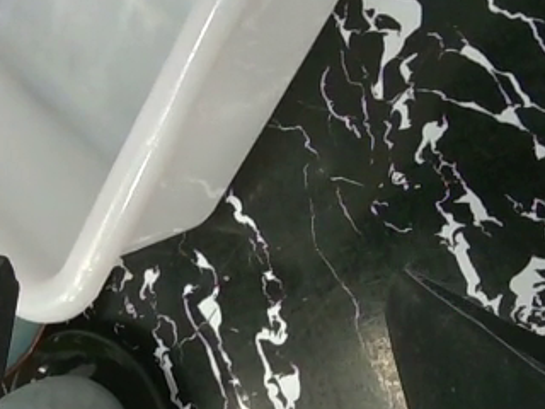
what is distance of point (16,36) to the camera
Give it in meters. 0.459 m
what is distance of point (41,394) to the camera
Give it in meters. 0.369 m
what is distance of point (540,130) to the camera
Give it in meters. 0.299 m
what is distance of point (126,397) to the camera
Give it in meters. 0.394 m
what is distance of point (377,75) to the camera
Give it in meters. 0.334 m
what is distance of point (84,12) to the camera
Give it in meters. 0.426 m
